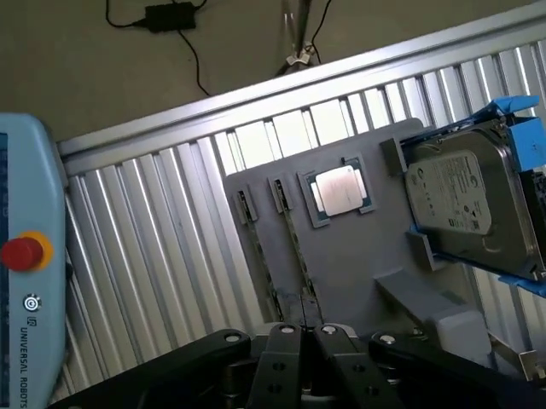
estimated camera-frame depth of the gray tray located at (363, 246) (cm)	34
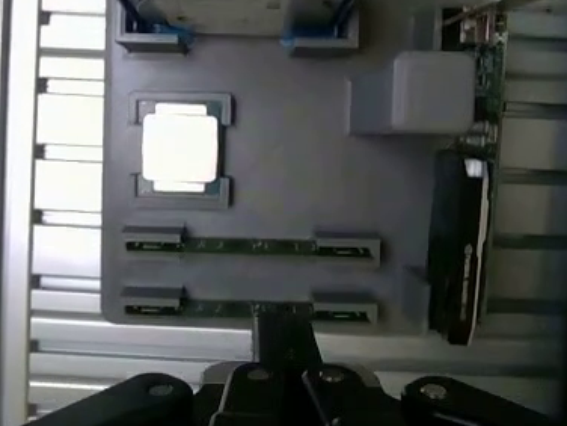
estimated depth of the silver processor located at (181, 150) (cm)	33
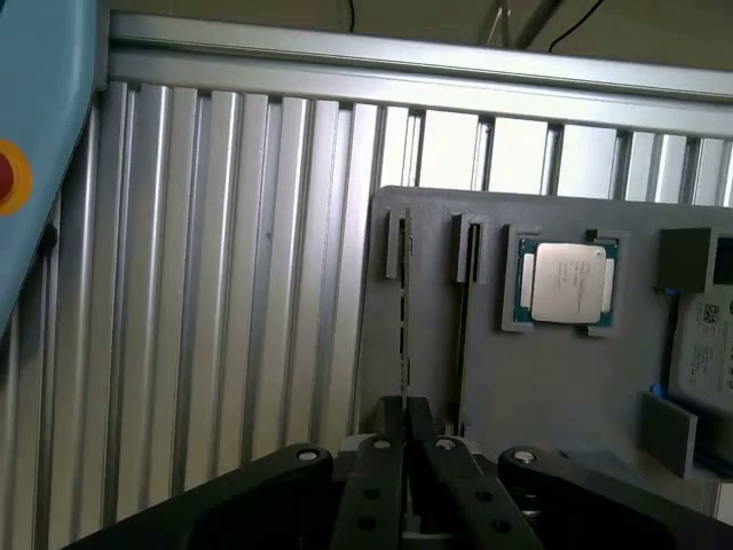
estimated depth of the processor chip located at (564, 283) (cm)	24
